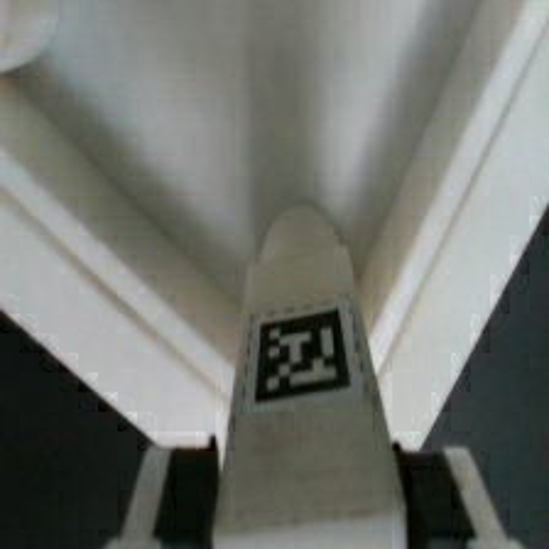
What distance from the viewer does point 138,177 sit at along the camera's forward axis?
5.70 inches

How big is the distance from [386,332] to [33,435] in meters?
0.15

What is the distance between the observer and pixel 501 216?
11.7 cm

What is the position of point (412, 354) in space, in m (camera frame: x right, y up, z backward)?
(0.044, -0.015, -0.127)

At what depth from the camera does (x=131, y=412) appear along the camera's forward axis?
13.3 centimetres

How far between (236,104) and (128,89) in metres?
0.04

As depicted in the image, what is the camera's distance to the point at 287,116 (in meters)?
0.14

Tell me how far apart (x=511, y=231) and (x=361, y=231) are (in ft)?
0.16

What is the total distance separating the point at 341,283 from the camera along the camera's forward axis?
108 millimetres

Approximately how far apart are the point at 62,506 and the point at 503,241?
0.624 feet

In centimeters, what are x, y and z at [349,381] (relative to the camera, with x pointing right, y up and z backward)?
(1.5, -1.3, -8.1)

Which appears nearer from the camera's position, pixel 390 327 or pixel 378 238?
pixel 390 327

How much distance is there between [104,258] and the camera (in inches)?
4.93

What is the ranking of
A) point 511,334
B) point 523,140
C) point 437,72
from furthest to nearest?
point 511,334 > point 437,72 > point 523,140

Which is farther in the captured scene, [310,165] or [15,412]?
[15,412]

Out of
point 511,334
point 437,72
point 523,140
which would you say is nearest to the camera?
point 523,140

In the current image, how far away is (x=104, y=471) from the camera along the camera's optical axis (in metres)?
0.17

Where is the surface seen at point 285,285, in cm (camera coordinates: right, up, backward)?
(0.2, -0.2, -11.1)

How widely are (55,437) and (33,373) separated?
0.02 m

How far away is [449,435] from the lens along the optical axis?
168 mm

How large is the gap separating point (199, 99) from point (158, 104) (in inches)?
0.59

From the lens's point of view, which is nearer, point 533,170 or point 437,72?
point 533,170

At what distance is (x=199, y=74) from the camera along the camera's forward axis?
137 mm
